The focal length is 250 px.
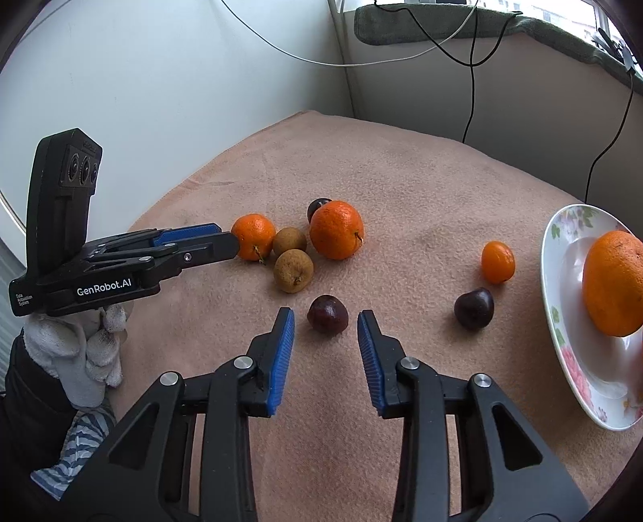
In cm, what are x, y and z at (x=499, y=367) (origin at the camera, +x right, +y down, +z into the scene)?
(10.2, 6.6, 10.5)

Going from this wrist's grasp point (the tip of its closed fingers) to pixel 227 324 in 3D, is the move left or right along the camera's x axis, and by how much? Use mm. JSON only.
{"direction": "left", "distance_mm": 69}

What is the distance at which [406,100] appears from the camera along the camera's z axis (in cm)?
37.5

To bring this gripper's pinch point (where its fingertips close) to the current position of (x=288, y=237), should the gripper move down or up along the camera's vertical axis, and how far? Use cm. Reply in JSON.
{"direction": "up", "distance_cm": 4.9}

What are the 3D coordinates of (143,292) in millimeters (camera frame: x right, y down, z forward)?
(-92, 20, 101)

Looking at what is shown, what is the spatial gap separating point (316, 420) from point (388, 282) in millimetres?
97

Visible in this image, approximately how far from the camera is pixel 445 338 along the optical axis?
12.6cm

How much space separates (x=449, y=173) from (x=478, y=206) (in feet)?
0.168

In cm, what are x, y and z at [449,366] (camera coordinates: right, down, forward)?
(7.1, 6.3, 11.5)

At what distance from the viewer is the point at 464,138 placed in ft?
1.115

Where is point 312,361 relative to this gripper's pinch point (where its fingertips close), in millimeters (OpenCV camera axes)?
(-7, 27, 5)

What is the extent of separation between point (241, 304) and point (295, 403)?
0.082m

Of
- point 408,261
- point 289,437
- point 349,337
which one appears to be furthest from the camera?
point 408,261

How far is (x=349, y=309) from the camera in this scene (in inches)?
6.02

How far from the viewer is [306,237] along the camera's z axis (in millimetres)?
200

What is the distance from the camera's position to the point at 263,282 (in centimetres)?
18.0

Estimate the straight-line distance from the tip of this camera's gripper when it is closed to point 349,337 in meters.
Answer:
0.022

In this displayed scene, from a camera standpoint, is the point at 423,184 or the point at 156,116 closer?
the point at 423,184

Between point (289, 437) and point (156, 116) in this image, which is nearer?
point (289, 437)

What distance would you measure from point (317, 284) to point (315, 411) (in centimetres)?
8.5

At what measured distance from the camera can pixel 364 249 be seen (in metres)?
0.181

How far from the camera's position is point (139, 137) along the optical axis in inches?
9.12

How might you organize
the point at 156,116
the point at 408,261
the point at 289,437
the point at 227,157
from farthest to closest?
the point at 227,157
the point at 156,116
the point at 408,261
the point at 289,437

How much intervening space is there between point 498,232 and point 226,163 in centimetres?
34.5

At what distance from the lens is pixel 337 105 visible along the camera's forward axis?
1.493ft

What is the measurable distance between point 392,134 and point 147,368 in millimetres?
363

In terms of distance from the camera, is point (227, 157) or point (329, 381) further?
point (227, 157)
